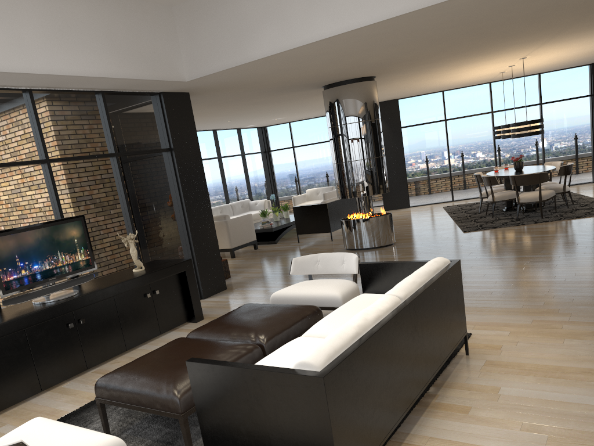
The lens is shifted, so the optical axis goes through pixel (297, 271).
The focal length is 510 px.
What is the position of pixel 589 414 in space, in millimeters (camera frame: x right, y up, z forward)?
(1644, -798, 2877)

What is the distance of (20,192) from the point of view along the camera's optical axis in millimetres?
5054

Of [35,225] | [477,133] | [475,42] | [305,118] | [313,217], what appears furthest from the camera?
[305,118]

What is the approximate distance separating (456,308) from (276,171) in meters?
12.0

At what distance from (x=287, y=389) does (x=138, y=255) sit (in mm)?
4393

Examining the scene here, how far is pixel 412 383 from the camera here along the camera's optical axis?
2.93 m

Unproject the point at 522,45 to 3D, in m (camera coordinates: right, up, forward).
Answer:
(3.26, 3.28, 7.39)

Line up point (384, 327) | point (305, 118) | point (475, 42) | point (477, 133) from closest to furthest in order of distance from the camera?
1. point (384, 327)
2. point (475, 42)
3. point (477, 133)
4. point (305, 118)

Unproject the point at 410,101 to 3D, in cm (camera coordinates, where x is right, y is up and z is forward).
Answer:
(283, 426, 1279)

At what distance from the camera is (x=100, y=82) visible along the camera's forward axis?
17.5 ft

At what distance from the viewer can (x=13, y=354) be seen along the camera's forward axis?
428 centimetres

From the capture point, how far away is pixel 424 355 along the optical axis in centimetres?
310

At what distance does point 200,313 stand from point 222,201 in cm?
778

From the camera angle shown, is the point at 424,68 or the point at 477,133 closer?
the point at 424,68

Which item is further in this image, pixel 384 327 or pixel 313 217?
pixel 313 217

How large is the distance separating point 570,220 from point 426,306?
6.46 metres

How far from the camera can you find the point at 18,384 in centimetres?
432

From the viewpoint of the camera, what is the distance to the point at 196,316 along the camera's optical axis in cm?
593

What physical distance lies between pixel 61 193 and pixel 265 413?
13.5ft

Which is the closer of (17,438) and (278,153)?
(17,438)

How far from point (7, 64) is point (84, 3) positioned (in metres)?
1.11

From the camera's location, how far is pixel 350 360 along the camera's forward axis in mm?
2320

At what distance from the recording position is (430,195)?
13.2 meters
